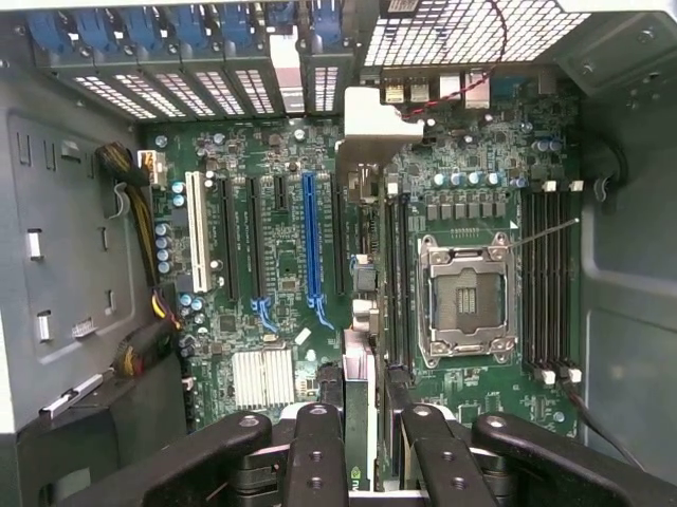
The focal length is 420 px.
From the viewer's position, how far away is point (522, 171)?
31.3cm

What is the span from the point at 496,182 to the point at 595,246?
89 mm

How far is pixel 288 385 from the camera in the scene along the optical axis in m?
0.31

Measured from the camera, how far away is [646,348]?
0.26m

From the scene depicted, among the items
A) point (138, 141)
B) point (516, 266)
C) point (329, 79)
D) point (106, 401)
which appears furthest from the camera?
point (516, 266)

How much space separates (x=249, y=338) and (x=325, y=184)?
0.13 m

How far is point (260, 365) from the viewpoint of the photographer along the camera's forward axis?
0.31 m

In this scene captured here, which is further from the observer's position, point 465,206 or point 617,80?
point 465,206

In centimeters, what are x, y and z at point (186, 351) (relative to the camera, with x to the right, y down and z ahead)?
(-11.0, 6.8, 30.4)

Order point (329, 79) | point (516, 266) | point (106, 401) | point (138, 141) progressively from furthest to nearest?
point (516, 266) → point (138, 141) → point (329, 79) → point (106, 401)

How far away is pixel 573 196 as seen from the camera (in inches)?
12.35

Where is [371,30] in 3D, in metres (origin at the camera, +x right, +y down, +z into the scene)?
(0.018, -0.119, 0.215)

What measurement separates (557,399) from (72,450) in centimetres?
32.9

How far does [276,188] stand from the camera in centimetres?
29.9

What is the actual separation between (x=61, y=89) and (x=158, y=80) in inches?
1.93

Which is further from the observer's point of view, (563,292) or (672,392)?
(563,292)

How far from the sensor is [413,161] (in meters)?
0.31

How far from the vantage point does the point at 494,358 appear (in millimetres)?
323

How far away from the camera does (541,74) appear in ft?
0.93

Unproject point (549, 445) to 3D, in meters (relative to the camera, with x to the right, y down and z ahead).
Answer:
(0.049, 0.043, 0.096)

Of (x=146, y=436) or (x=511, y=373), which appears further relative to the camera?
(x=511, y=373)

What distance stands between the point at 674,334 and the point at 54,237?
1.119ft

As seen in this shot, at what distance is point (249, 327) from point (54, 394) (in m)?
0.14
